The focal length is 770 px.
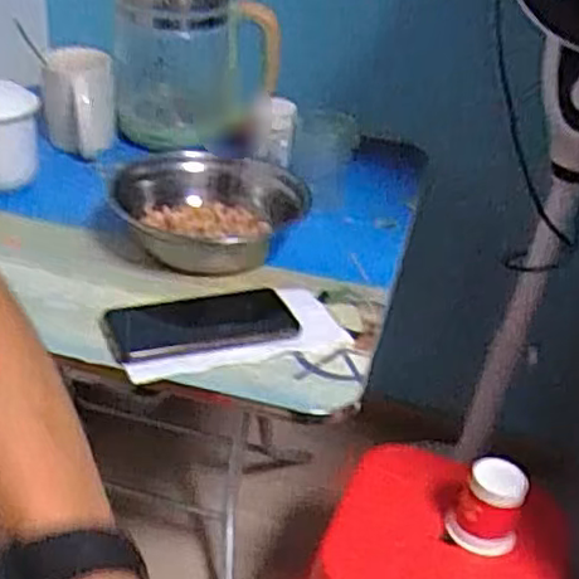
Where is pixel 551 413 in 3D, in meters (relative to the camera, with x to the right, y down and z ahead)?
(0.364, 0.176, 1.093)

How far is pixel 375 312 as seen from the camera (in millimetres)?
716

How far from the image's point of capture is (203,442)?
1.119m

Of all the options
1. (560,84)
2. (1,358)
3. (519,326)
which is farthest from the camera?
(519,326)

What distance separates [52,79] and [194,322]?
13.96 inches

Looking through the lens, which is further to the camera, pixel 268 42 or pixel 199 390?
pixel 268 42

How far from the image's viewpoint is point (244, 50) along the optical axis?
933 millimetres

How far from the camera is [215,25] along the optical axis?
884 millimetres

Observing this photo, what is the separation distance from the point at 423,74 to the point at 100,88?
370 mm

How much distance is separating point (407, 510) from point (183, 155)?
1.490 feet

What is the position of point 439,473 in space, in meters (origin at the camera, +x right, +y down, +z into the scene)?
(0.171, 0.210, 0.870)

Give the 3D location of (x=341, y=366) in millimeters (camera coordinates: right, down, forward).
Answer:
(44, 67, 655)

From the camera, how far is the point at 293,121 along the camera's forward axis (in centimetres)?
90.9

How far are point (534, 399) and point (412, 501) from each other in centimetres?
33.1

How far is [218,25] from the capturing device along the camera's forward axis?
885mm

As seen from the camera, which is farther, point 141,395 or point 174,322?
point 141,395

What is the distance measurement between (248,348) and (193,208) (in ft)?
0.747

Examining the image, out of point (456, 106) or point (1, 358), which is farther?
point (456, 106)

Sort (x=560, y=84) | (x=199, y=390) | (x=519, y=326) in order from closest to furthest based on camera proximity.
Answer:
(x=199, y=390), (x=560, y=84), (x=519, y=326)

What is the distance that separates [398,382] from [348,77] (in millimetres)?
435

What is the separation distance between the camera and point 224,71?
3.106 feet

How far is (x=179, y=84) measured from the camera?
984 mm

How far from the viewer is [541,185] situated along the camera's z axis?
34.60 inches
